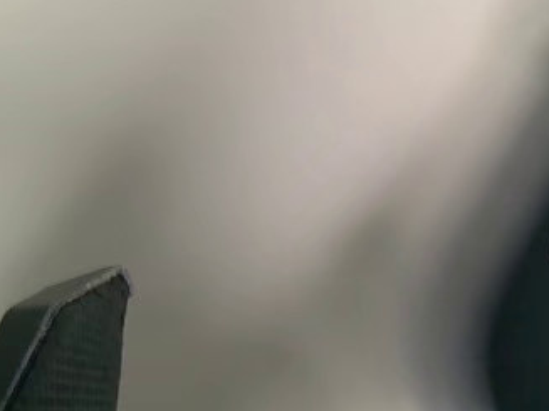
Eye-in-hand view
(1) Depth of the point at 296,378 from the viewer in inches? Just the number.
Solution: 5.3
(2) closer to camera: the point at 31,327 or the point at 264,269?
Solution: point at 31,327
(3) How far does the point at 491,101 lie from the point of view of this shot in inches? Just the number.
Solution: 6.8
